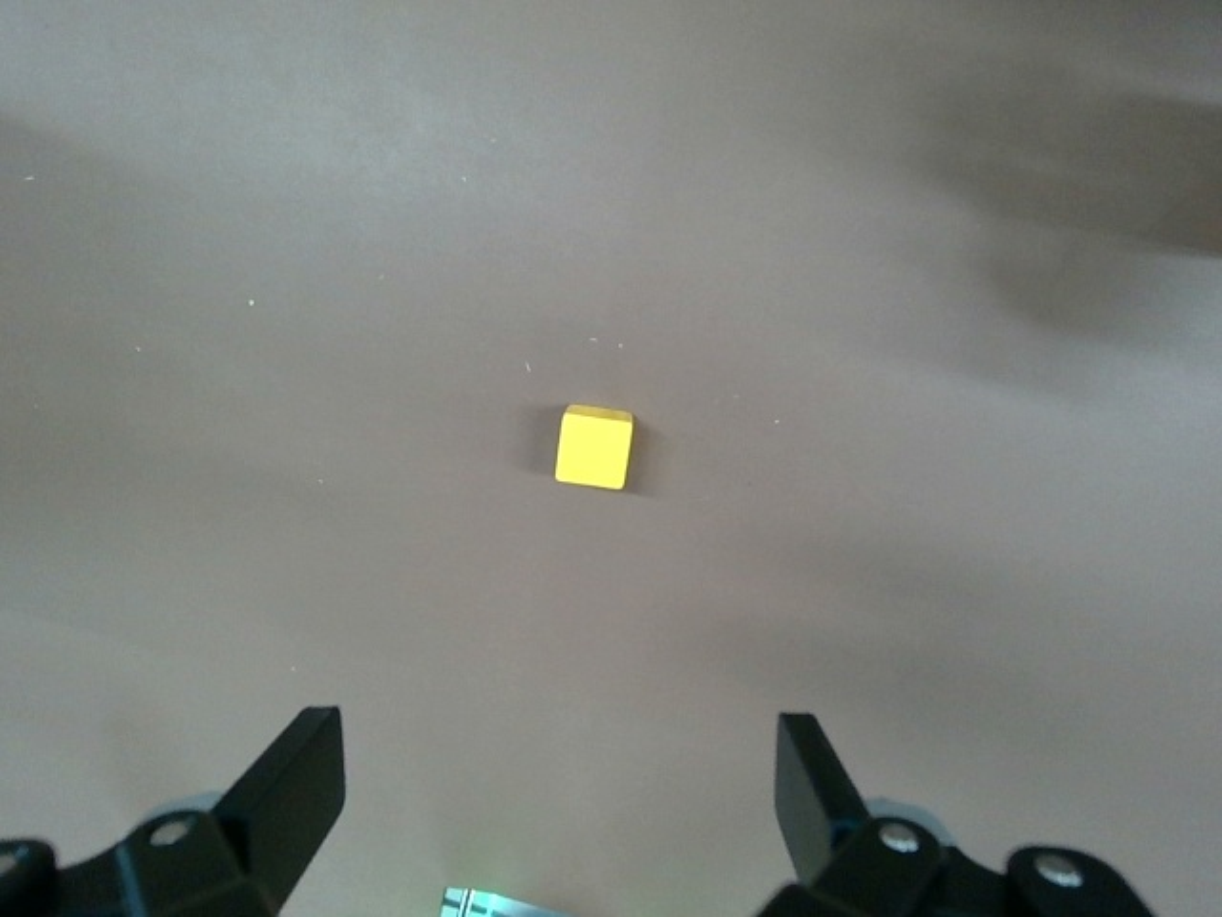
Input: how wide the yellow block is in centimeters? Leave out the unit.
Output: 4.9
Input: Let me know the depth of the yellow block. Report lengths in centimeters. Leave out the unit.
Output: 52.6
